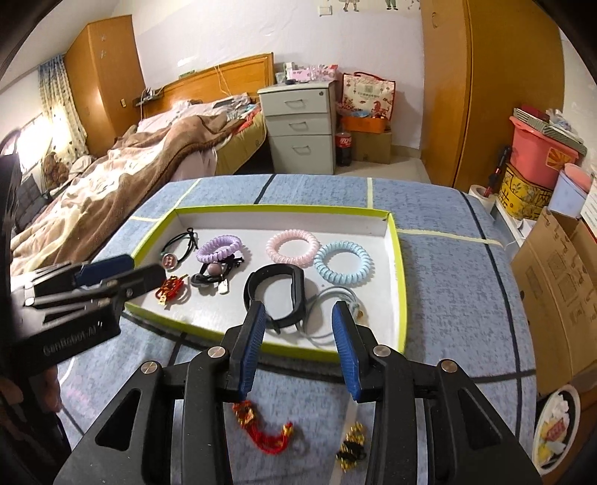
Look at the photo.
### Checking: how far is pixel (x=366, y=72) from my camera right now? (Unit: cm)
~114.4cm

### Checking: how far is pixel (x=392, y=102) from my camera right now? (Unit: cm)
~113.2cm

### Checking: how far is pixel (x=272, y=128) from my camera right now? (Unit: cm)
~118.5cm

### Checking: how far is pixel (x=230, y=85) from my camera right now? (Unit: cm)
~133.2cm

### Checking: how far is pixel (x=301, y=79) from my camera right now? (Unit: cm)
~114.0cm

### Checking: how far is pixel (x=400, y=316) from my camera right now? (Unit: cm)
~14.6cm

